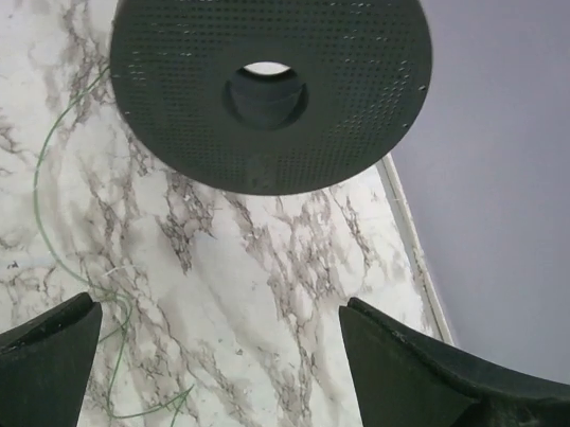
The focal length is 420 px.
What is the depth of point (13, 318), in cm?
38.3
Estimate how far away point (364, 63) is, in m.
0.232
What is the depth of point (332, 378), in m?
0.488
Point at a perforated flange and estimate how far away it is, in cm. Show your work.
Position in the image: (305, 128)
Endpoints: (116, 95), (425, 95)
Size in pixels = 425 − 116 = 309 px
Actual size ≈ 19.1 cm
Depth = focal length × actual size ÷ size in pixels = 420 × 19.1 ÷ 309 = 26.0 cm
